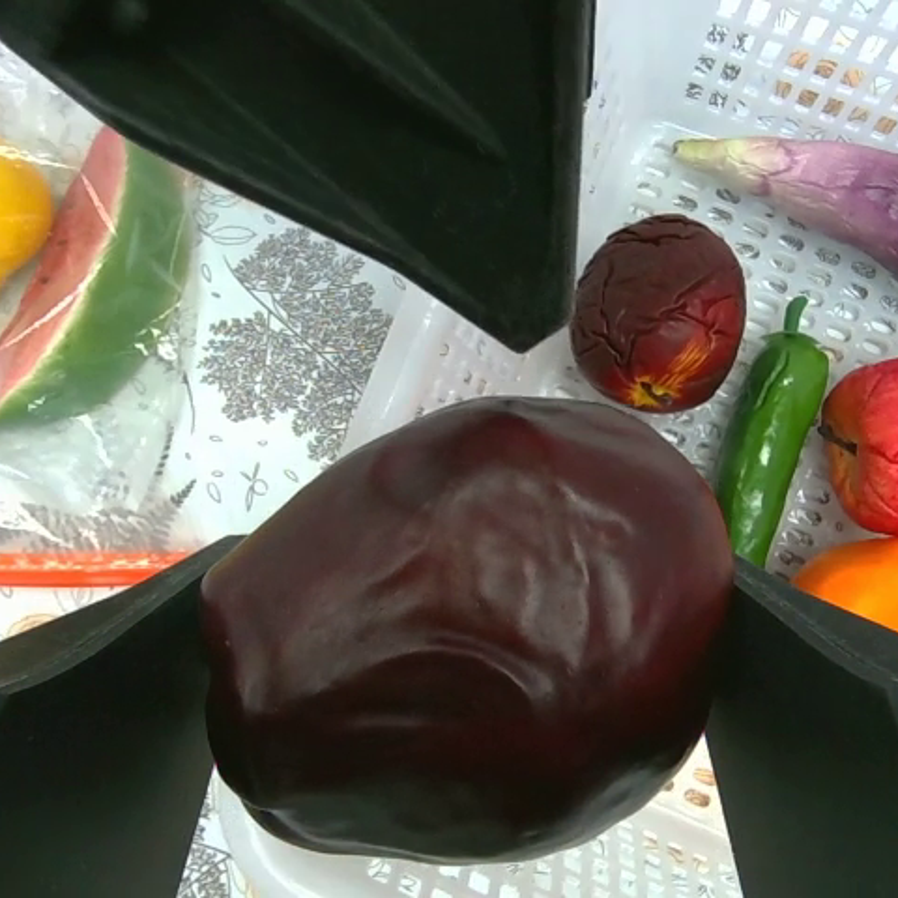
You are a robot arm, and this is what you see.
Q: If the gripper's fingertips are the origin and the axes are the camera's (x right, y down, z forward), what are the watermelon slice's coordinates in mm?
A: (-143, -86, 140)
